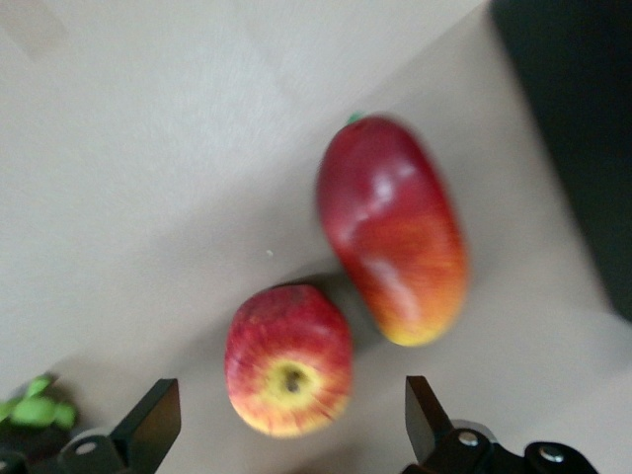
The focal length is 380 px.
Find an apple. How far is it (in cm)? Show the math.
Position in the image: (288, 355)
Edges: (288, 284), (288, 436)
Size in pixels = 436 − 284 = 152 px
Physical size ≈ 7.4 cm
Distance from the camera = focal length × physical size ÷ size in pixels = 380 × 7.4 ÷ 152 = 18.5 cm
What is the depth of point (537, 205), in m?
0.23
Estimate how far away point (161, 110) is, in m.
0.20
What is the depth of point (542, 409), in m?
0.26
